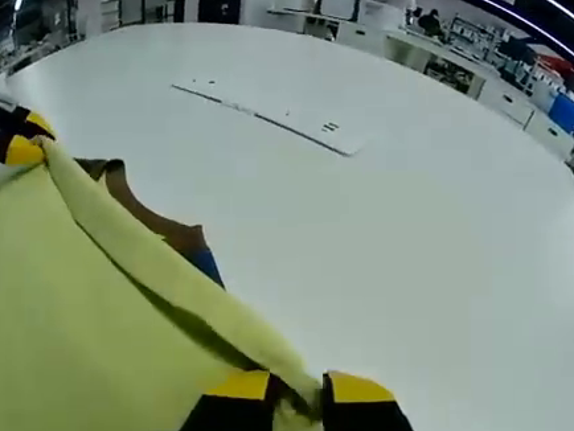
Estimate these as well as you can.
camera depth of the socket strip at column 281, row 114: 0.310 meters
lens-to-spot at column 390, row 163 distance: 0.265 meters
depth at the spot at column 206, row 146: 0.251 meters
